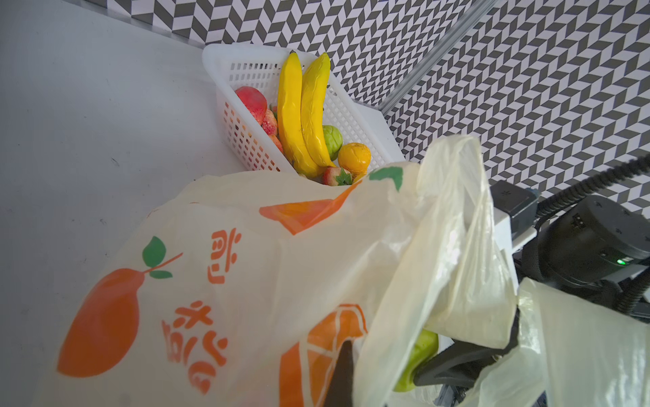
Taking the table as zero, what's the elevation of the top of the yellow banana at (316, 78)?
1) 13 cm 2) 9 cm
1)

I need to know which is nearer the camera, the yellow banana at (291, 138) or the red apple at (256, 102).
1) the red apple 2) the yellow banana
1)

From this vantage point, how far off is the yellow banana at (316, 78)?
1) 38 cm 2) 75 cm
1)

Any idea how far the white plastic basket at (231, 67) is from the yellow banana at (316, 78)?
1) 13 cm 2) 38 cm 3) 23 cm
1)

